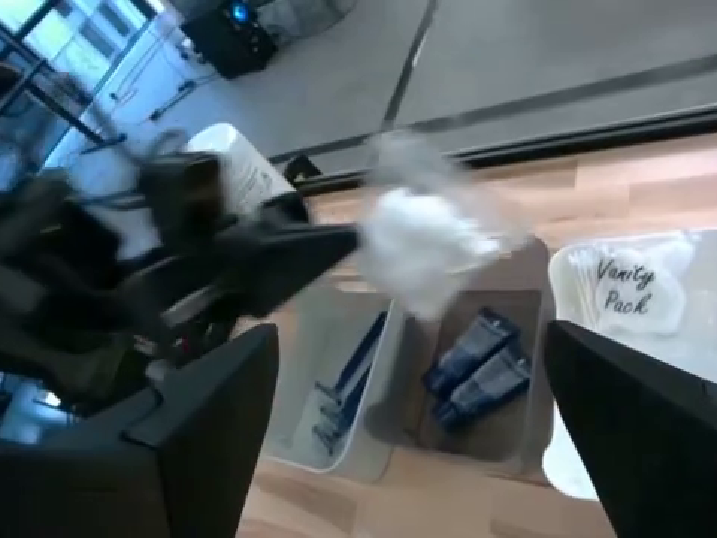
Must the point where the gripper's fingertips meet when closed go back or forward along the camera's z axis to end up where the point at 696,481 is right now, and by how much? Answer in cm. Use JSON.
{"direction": "back", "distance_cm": 4.6}

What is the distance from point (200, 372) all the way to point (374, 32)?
129.35 inches

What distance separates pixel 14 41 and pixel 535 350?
4.83m

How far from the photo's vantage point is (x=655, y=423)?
0.232 ft

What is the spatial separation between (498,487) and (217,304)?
283 mm

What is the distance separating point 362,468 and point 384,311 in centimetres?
17.9

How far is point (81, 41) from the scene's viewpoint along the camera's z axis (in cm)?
415.9

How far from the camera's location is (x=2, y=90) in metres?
3.79

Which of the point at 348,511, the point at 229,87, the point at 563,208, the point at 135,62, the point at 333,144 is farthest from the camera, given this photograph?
the point at 135,62

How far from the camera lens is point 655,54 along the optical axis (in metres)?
1.77

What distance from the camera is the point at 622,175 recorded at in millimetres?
503

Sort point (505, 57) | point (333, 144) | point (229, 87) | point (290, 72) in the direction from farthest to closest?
point (229, 87)
point (290, 72)
point (333, 144)
point (505, 57)

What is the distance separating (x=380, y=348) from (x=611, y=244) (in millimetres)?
215

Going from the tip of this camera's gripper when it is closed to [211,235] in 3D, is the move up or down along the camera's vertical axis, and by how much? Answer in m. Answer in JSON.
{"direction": "up", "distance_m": 0.040}

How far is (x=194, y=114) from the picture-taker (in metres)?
3.78

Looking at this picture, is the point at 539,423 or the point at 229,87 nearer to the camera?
the point at 539,423

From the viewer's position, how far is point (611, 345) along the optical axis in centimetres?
8.8

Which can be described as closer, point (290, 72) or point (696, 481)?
point (696, 481)

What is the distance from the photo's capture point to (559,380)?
0.327 ft

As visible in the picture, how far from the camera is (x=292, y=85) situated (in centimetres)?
316.2

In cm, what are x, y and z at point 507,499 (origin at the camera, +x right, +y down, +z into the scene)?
(12.3, 19.1, 39.8)

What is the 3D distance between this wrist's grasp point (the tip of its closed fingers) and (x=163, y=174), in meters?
0.26

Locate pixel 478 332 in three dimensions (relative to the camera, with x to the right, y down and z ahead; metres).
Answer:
(0.118, 0.062, 0.476)

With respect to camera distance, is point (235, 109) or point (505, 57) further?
point (235, 109)

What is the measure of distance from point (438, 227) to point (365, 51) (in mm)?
2936

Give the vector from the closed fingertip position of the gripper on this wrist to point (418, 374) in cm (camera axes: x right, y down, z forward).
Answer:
(4.8, 9.0, 39.0)

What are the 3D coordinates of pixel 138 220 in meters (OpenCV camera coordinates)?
(-0.143, -0.032, 0.323)
